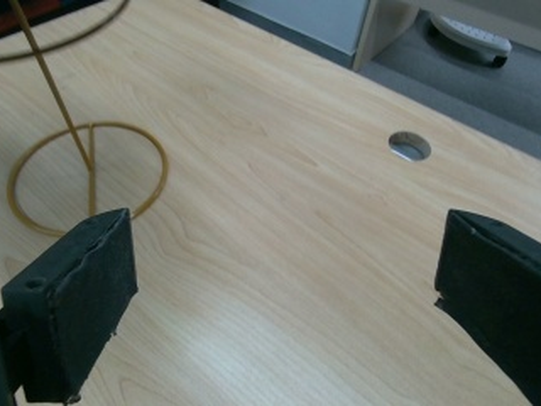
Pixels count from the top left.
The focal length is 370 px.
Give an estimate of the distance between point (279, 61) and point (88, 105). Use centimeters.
26.8

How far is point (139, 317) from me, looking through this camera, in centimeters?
28.5

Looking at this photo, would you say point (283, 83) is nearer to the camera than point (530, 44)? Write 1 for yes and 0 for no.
1

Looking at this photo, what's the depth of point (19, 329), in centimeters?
5.9

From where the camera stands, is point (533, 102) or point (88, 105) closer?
point (88, 105)

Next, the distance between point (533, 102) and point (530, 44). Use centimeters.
47.7

